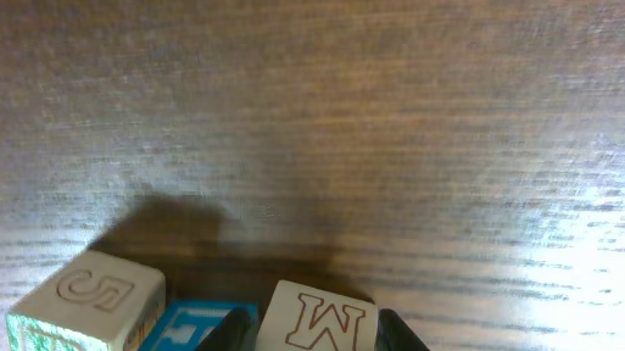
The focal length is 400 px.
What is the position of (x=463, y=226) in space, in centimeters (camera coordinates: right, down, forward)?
(4.0, 1.3, 10.3)

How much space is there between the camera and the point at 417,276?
0.111m

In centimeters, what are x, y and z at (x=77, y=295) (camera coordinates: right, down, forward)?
(-6.6, 3.4, 11.0)

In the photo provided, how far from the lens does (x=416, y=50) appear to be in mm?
89

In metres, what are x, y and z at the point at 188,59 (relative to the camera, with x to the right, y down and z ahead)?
(-0.031, -0.029, 0.098)

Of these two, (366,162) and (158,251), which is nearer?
(366,162)

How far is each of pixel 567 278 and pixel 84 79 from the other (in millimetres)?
139

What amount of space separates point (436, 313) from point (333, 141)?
6.0 cm

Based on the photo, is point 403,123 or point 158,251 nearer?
point 403,123

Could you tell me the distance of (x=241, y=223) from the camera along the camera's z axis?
0.114m

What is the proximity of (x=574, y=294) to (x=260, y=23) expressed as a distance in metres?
0.108

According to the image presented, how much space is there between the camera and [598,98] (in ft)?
0.285

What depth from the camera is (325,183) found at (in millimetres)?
105

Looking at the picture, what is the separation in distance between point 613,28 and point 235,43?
3.20 inches

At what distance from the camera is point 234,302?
12.4cm

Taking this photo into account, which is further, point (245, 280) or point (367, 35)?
point (245, 280)

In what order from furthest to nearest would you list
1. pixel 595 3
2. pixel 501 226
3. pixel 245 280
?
pixel 245 280 > pixel 501 226 > pixel 595 3

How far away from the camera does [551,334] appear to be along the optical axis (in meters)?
0.112

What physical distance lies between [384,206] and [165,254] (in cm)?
6.9

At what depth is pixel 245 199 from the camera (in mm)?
111

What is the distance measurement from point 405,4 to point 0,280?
16.1 centimetres

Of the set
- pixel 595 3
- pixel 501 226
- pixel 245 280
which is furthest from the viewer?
pixel 245 280

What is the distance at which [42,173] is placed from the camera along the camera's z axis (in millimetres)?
118
